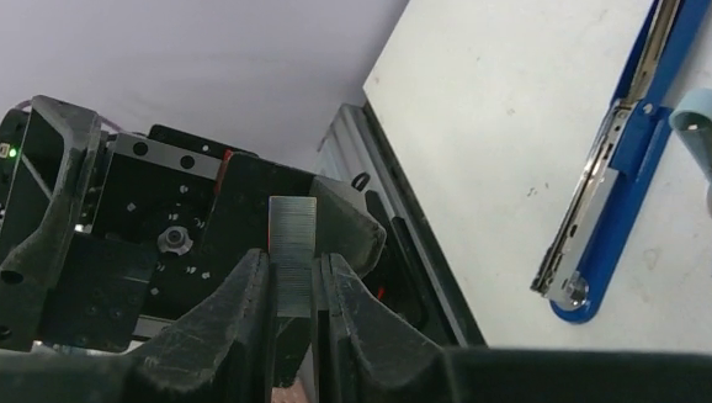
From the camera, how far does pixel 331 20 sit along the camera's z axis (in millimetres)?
708

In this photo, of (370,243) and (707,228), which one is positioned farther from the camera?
(707,228)

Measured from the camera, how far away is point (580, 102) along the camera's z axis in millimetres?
422

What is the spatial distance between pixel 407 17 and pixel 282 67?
17.9 cm

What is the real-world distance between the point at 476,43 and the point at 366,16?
0.214 metres

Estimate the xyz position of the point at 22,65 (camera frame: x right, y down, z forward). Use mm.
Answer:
(-426, -174, 641)

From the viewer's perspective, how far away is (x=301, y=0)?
0.680m

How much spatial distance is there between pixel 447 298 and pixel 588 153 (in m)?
0.184

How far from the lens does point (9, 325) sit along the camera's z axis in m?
0.194

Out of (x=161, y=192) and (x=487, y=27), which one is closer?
(x=161, y=192)

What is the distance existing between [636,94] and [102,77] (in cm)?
61.3

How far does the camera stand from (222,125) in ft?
2.519

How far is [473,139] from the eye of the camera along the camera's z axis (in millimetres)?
524

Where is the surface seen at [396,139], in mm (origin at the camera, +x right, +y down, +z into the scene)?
(47, -75, 653)

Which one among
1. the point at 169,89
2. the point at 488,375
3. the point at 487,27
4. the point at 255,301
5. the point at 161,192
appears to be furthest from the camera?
the point at 169,89

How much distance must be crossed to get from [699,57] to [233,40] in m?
0.522

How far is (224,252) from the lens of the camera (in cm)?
23.2

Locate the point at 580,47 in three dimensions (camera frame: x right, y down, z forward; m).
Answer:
(0.175, -0.121, 0.434)

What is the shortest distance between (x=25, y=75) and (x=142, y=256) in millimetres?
577

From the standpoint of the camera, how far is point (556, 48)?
17.97 inches

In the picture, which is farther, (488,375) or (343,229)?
(343,229)

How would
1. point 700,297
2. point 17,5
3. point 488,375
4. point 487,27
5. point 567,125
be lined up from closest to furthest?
point 488,375 → point 700,297 → point 567,125 → point 487,27 → point 17,5

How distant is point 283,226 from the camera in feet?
0.498
